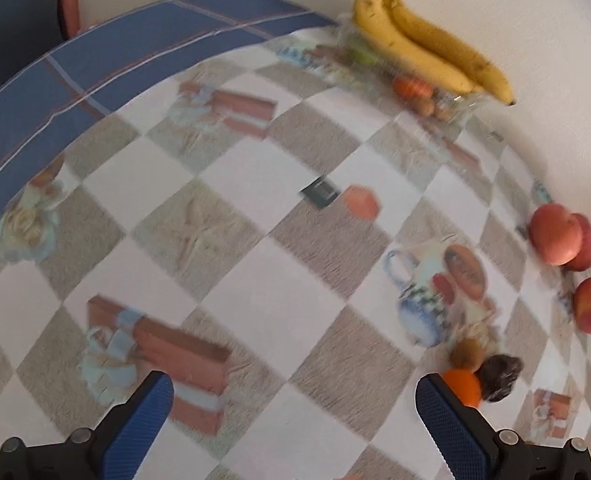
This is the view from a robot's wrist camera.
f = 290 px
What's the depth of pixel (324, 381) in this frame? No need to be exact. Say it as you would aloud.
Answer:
fifteen centimetres
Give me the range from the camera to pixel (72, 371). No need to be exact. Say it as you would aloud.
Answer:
twelve centimetres
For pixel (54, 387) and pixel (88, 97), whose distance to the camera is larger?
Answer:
pixel (88, 97)
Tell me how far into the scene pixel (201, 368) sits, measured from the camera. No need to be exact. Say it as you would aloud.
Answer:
fourteen centimetres
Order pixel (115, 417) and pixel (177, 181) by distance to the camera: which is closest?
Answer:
pixel (115, 417)
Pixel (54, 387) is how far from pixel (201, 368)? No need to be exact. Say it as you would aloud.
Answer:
ten centimetres
